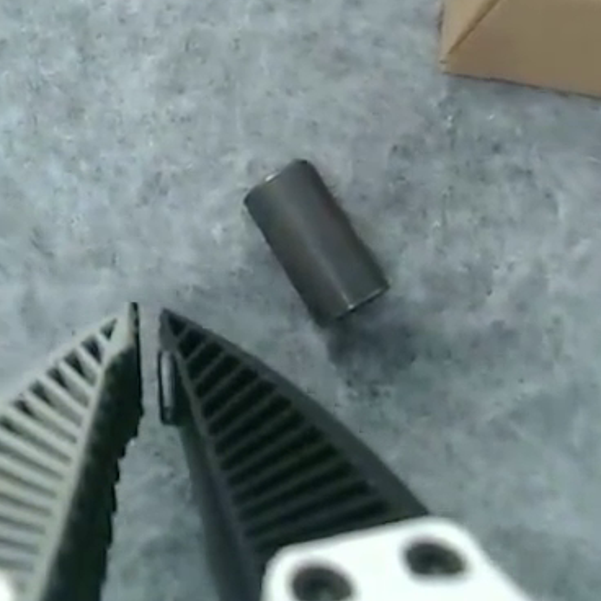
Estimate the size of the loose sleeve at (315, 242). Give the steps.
Actual size ≈ 3.4 cm
Edge pixels: (273, 175), (356, 308)
Apparent size = sqrt((356 - 273)^2 + (308 - 175)^2) = 157 px
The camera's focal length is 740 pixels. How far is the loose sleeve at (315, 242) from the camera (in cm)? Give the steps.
Distance = focal length * actual size / apparent size = 740 * 3.4 / 157 = 16.0 cm
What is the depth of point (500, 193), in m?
0.182
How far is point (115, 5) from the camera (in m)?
0.185
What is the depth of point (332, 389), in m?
0.164
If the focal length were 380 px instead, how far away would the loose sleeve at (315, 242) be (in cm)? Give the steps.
Distance = focal length * actual size / apparent size = 380 * 3.4 / 157 = 8.2 cm
